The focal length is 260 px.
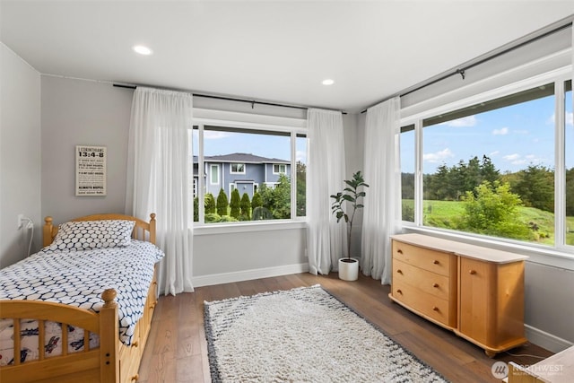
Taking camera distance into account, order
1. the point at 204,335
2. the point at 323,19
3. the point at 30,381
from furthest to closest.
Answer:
the point at 204,335 → the point at 323,19 → the point at 30,381

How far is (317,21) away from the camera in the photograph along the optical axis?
188 cm

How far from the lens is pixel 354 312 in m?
2.65

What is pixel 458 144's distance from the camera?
2.94m

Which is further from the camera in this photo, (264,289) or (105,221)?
(264,289)

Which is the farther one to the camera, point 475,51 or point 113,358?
point 475,51

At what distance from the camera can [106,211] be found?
2.97m

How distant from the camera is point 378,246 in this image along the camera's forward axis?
11.9 ft

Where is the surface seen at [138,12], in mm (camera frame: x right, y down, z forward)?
(-1005, -1214, 1785)

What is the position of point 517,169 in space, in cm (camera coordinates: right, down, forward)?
(209, -20, 240)

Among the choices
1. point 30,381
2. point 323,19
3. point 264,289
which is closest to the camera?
point 30,381

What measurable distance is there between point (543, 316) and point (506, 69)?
2063mm

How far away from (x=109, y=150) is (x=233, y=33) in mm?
2008

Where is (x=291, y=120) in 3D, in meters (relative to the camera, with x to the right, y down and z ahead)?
(0.07, -1.03, 3.83)

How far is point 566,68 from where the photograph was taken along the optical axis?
1.97 metres

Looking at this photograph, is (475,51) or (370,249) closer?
(475,51)

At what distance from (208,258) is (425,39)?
10.8ft

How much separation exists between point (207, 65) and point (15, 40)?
1491 millimetres

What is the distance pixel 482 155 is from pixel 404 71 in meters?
1.17

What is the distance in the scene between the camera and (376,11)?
1.78 m

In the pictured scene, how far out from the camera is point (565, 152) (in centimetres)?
206

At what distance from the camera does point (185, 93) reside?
319 centimetres

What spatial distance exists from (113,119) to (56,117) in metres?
0.51
